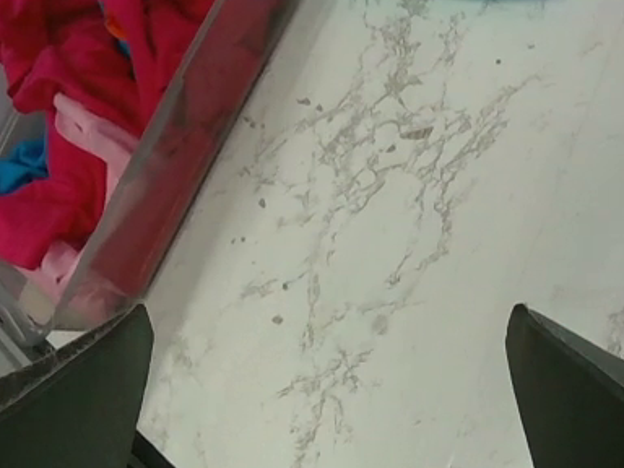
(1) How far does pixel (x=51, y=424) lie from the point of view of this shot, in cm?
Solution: Approx. 9.9cm.
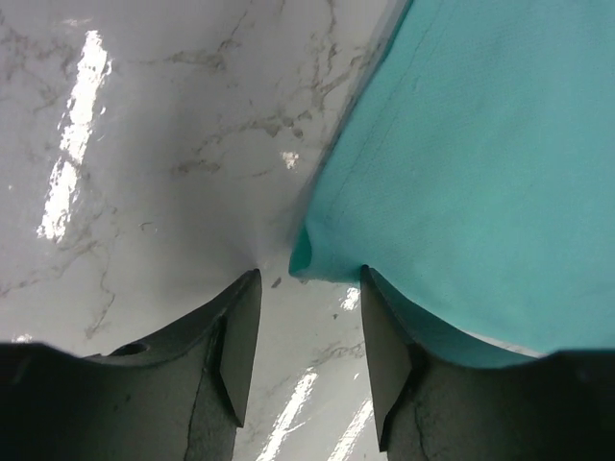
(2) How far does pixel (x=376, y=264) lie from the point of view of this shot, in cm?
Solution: Approx. 16.8cm.
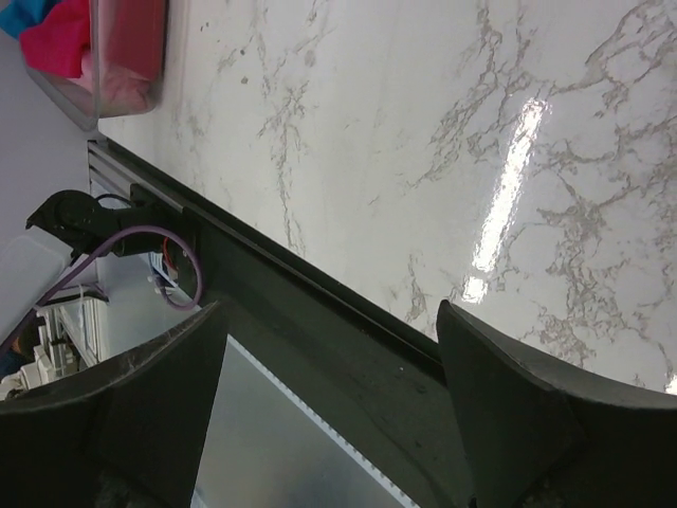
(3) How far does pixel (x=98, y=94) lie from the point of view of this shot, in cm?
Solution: Approx. 46.9cm.
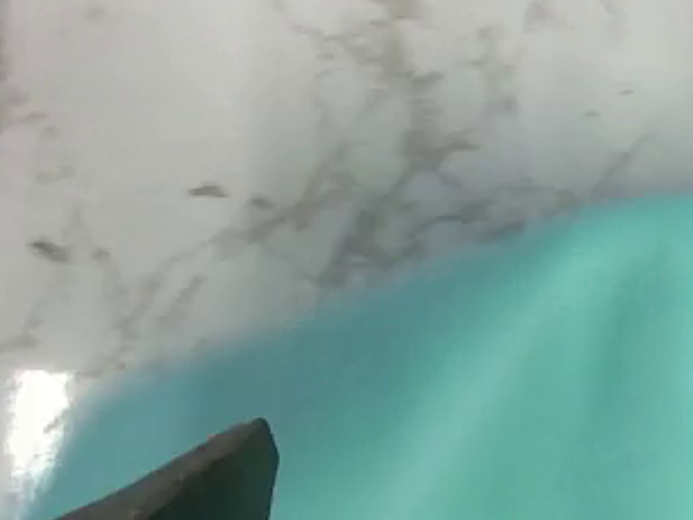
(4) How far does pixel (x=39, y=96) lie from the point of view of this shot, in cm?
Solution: Approx. 37.1cm.
